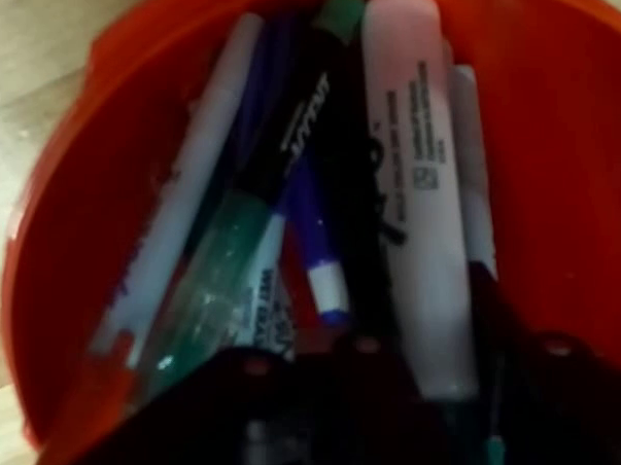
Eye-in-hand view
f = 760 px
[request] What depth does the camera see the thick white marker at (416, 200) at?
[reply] 15.2 centimetres
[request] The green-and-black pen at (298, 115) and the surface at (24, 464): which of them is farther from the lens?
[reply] The surface at (24, 464)
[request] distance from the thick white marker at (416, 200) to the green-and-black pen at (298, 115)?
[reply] 3.7 centimetres
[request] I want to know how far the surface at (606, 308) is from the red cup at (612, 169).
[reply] 3.4 centimetres
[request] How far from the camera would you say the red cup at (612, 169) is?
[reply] 17.3 centimetres
